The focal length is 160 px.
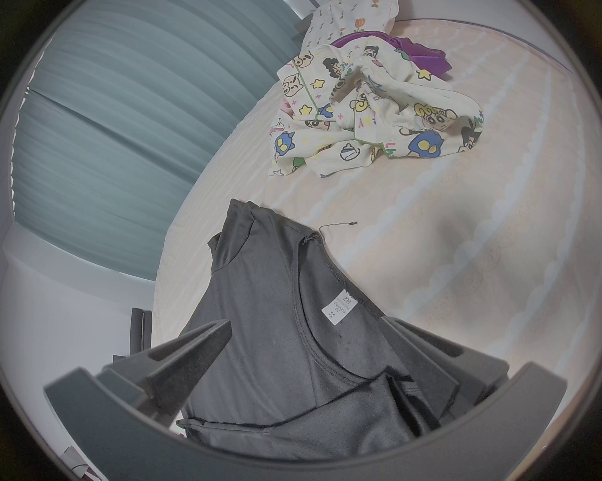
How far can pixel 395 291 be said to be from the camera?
0.127m

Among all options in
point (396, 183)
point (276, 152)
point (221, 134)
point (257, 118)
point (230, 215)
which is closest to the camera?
point (396, 183)

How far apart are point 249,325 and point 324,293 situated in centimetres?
12.9

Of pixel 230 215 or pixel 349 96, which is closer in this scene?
pixel 349 96

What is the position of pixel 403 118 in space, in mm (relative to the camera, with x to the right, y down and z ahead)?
(105, -124, 123)

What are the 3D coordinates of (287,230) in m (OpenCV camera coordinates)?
(-0.018, -0.014, 0.216)

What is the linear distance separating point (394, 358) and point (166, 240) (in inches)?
59.22

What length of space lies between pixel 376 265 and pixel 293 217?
0.134 metres

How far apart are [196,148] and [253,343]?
4.890 ft

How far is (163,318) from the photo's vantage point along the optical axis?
0.548 m

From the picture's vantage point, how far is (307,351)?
144 millimetres

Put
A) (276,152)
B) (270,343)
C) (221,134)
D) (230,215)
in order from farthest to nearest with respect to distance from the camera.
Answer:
(221,134) > (230,215) > (276,152) > (270,343)

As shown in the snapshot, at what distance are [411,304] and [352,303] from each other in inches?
2.08

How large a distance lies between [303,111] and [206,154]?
132.8cm

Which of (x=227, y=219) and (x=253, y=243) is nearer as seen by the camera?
(x=253, y=243)

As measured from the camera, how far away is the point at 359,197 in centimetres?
17.9

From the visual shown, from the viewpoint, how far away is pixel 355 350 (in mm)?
127

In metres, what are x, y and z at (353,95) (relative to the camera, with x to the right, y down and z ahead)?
(0.068, -0.184, 0.158)

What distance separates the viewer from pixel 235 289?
25.9 centimetres

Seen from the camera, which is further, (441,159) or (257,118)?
(257,118)

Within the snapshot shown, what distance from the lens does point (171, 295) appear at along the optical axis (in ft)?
1.764

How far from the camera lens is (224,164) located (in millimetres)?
627

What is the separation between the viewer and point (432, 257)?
11.6cm
